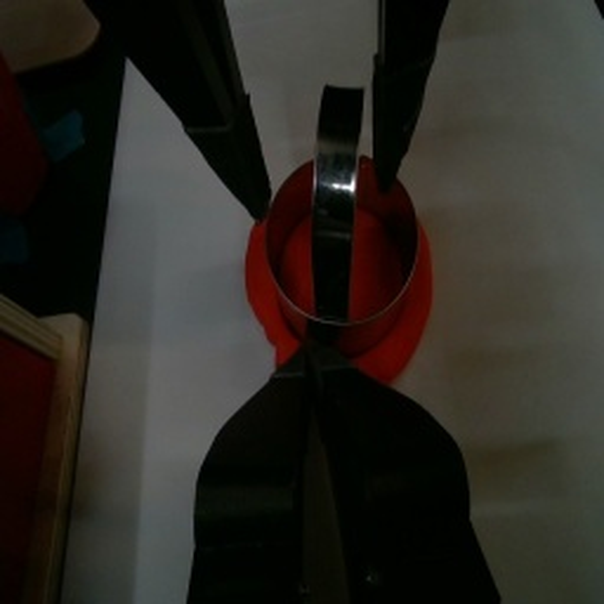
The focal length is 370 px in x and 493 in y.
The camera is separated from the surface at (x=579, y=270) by 0.149 m.
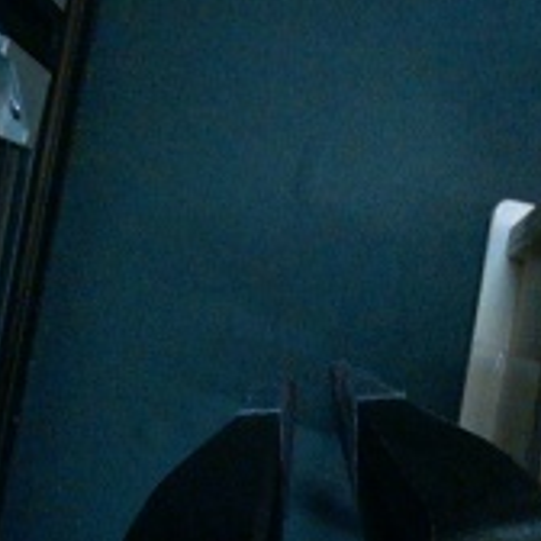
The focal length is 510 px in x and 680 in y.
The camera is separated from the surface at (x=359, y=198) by 0.217 m.
